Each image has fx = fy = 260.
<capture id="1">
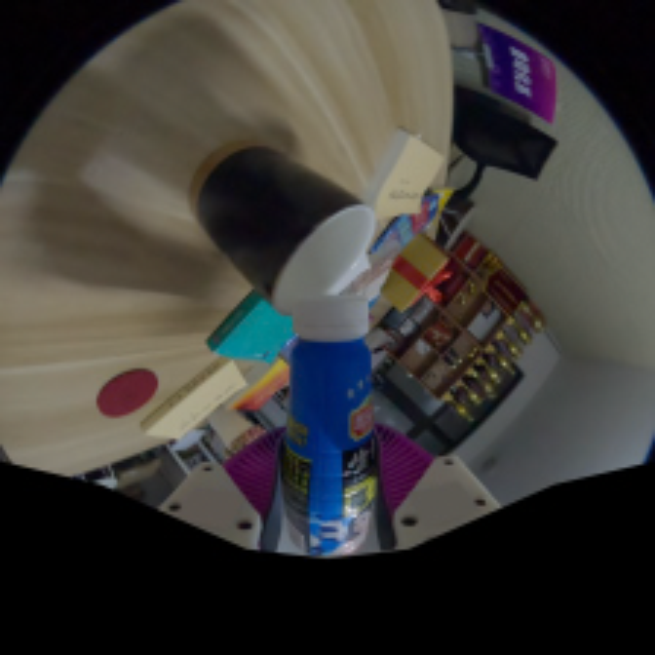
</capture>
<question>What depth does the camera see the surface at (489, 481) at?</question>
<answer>~2.242 metres</answer>
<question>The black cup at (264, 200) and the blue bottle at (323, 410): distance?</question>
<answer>~0.109 metres</answer>
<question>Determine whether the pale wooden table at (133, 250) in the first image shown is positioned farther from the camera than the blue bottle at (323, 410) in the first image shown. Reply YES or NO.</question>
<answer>YES</answer>
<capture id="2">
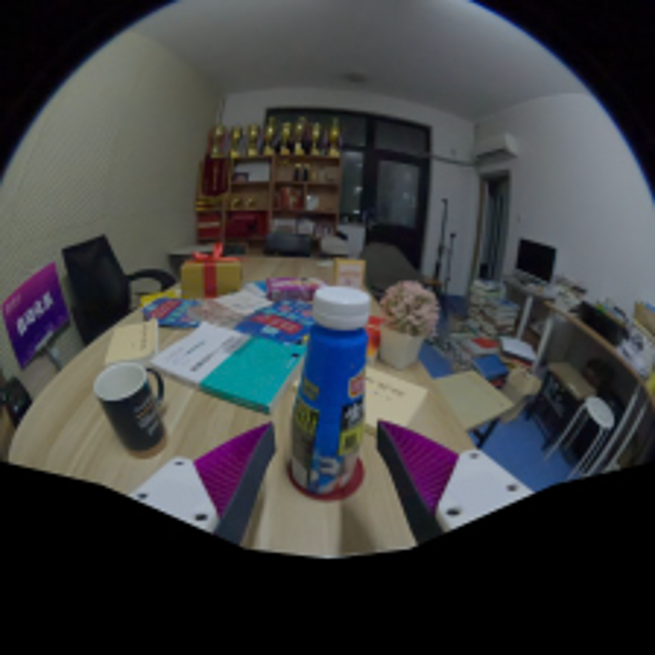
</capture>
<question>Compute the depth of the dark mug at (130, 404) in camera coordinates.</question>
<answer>~0.200 metres</answer>
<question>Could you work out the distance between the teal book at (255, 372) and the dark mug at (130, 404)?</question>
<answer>~0.230 metres</answer>
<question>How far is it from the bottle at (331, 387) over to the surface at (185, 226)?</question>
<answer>~3.277 metres</answer>
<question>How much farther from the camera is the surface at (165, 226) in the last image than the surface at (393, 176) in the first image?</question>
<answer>1.855 metres</answer>
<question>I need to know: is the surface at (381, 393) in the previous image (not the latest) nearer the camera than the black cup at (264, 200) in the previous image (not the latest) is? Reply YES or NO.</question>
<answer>NO</answer>
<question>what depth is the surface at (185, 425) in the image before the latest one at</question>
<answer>~0.387 metres</answer>
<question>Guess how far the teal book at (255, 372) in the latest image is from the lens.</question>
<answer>~0.411 metres</answer>
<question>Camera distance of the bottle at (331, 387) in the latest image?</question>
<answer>~0.173 metres</answer>
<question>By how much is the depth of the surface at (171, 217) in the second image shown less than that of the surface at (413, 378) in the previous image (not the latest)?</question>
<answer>1.027 metres</answer>
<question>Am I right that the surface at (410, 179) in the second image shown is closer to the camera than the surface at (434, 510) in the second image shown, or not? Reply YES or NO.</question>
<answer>NO</answer>
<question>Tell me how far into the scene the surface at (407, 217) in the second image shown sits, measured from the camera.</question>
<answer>~3.206 metres</answer>
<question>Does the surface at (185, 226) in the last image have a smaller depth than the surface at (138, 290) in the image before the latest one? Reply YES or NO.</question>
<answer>NO</answer>
